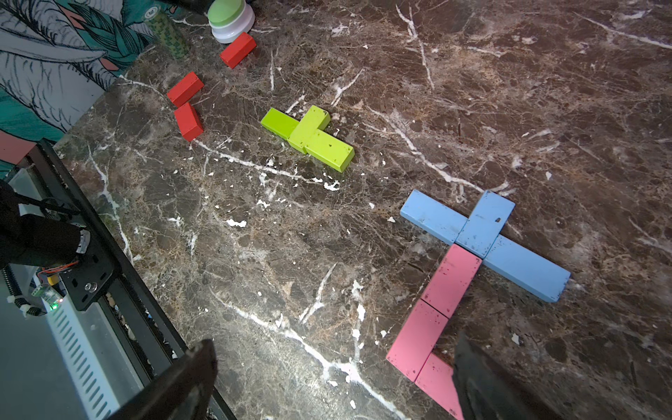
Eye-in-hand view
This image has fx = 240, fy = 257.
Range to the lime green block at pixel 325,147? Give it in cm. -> 30.2
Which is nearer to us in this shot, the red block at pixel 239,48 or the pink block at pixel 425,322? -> pink block
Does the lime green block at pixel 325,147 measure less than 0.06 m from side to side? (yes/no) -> yes
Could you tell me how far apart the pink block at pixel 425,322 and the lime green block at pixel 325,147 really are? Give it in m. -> 0.214
